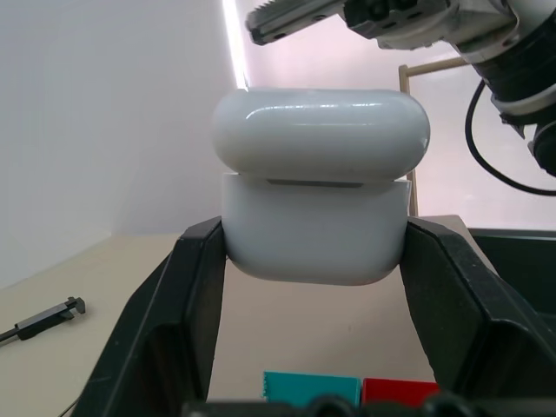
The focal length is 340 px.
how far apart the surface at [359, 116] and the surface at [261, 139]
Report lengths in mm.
around 21 mm

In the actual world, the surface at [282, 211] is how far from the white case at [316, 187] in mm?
around 11 mm

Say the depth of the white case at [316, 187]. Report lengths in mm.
around 85 mm

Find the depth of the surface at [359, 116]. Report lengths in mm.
around 72 mm

